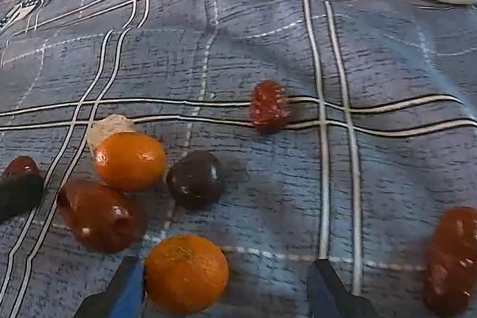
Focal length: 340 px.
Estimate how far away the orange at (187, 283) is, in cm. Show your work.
Real span ≈ 2.8 cm
Endpoints: (183, 235), (191, 314)
Span in pixels = √((191 − 183)² + (314 − 235)²) = 79 px
Distance = focal length × real span / span in pixels = 340 × 2.8 / 79 = 12.1 cm
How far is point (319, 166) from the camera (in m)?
0.153
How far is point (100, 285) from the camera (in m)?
0.138
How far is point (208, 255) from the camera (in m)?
0.115
